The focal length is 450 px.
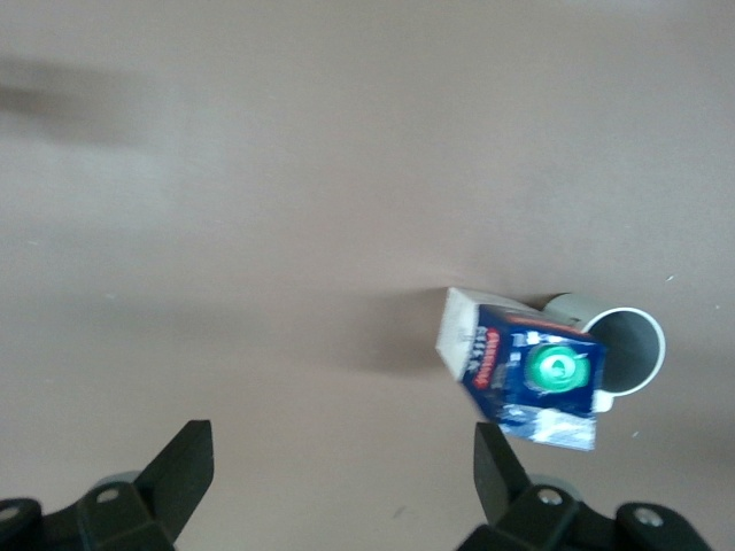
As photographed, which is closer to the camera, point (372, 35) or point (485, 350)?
point (485, 350)

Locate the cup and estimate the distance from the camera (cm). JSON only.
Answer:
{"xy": [625, 346], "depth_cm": 44.5}

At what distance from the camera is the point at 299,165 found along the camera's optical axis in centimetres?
46.5

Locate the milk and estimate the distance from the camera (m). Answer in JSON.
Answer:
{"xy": [532, 369], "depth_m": 0.293}

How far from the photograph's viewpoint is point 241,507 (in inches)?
20.22

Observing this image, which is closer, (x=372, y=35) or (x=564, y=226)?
(x=372, y=35)

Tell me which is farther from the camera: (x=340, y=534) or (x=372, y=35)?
(x=340, y=534)

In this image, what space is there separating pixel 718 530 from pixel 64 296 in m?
0.802

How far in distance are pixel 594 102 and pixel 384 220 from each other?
0.253 meters

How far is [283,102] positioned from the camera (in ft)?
1.497

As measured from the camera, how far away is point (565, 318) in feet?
1.418

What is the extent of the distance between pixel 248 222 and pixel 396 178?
163mm

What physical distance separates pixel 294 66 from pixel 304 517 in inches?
19.69

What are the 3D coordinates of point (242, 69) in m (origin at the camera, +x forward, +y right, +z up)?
(0.451, -0.131, 0.215)

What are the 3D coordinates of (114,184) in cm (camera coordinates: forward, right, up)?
(46.3, -26.9, 10.1)

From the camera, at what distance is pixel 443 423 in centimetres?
50.6

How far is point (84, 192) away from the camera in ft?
1.519

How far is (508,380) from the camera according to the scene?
29.5cm

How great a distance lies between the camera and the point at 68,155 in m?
0.458
